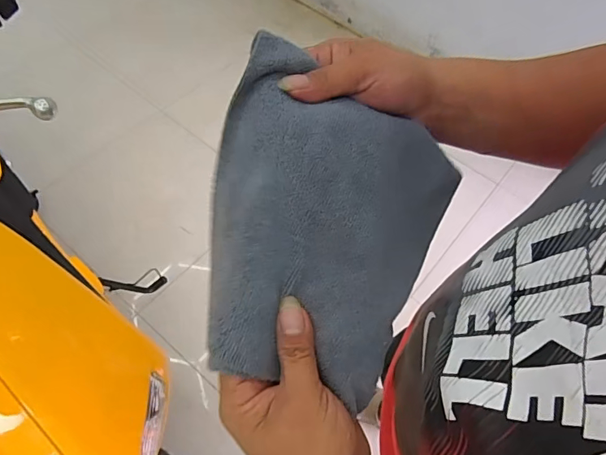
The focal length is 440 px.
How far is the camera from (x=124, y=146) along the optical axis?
1636mm

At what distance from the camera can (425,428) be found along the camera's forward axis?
280 millimetres

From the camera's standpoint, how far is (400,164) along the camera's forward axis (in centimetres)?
30.3

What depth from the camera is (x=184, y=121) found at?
1.760 meters

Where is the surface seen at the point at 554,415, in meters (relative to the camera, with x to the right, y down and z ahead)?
(0.112, 0.083, 0.195)

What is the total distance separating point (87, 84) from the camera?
5.573 feet

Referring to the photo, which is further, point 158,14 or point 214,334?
point 158,14

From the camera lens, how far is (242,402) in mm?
258

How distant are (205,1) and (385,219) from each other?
2.164 meters

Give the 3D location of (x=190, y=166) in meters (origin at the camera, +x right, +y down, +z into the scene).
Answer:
(-0.424, -0.229, 1.678)

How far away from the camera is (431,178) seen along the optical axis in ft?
1.066

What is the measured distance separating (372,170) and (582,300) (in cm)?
13.9

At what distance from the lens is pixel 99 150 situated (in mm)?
1587

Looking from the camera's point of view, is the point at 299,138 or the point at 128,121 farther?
the point at 128,121

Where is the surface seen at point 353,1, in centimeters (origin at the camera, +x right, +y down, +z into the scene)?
(21.0, -93.7, 183.7)

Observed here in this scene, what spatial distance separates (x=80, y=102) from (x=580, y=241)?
1.789 metres

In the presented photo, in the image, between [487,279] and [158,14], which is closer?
[487,279]

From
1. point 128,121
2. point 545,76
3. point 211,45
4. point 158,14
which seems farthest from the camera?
point 158,14

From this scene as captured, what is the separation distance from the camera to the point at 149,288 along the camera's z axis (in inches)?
49.72

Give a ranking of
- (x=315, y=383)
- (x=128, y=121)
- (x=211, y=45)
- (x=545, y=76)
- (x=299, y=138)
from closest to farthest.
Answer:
1. (x=315, y=383)
2. (x=299, y=138)
3. (x=545, y=76)
4. (x=128, y=121)
5. (x=211, y=45)

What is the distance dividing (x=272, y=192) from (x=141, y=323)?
1.159 meters

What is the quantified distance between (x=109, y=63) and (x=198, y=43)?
1.292ft

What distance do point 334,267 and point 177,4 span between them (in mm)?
2193
